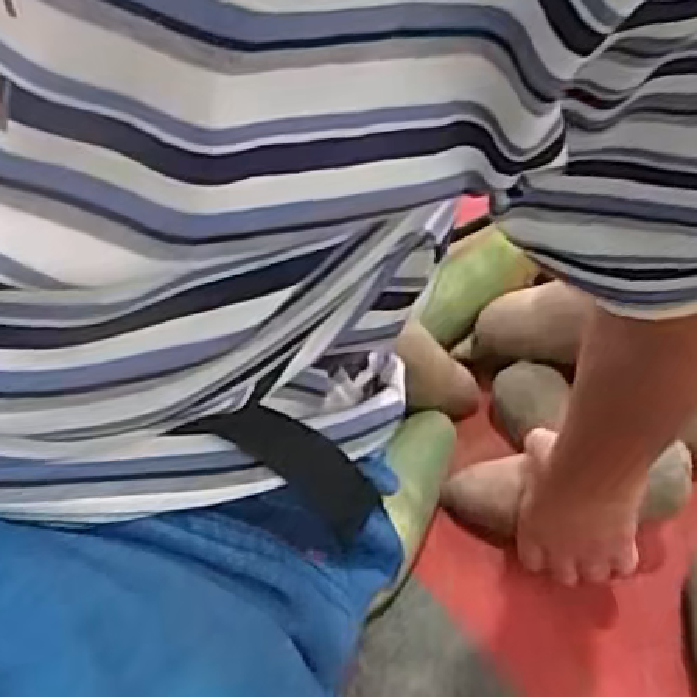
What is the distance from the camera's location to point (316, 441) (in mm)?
295

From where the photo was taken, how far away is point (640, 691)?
2.097 feet

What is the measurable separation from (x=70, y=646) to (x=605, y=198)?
0.591ft

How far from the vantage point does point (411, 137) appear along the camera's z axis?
0.661 ft

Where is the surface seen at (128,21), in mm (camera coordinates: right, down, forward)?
(-37, -54, 150)

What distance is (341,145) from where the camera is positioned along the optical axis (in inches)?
7.28

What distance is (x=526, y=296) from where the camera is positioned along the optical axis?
0.73 meters

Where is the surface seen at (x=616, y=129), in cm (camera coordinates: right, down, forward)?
(6.6, -5.4, 23.6)

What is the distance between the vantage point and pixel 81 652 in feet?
0.73

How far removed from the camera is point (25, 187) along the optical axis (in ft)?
0.56

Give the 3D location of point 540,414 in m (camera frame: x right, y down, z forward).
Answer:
(0.158, 0.056, 0.774)

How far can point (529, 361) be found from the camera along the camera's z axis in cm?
77.9

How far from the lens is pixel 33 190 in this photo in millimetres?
169
